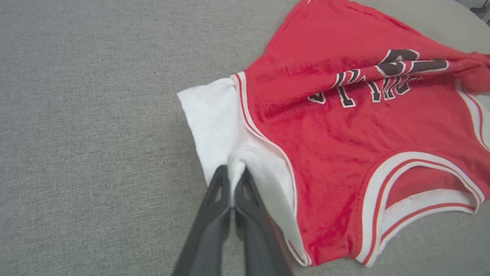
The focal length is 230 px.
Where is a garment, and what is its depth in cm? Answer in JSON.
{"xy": [385, 148], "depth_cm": 21.8}
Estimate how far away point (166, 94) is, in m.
0.205
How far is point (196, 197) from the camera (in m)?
0.174
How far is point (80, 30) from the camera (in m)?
0.226
